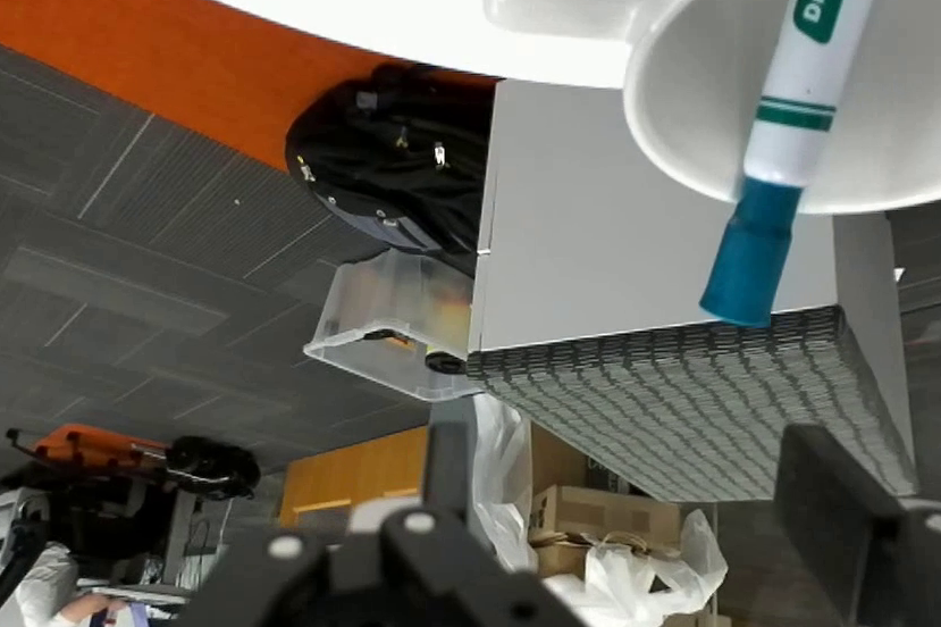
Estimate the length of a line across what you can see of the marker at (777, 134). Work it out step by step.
True span ≈ 1.6 cm
Edges: (752, 126), (820, 148)
Span in pixels = √((820 − 752)² + (148 − 126)²) = 71 px
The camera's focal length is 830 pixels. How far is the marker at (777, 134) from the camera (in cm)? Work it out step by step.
Distance = focal length × true span / span in pixels = 830 × 1.6 / 71 = 18.7 cm
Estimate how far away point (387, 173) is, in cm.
142.5
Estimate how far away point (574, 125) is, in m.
1.182
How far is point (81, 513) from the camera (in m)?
4.872
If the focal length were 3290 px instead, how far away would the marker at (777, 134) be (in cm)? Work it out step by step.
Distance = focal length × true span / span in pixels = 3290 × 1.6 / 71 = 74.1 cm
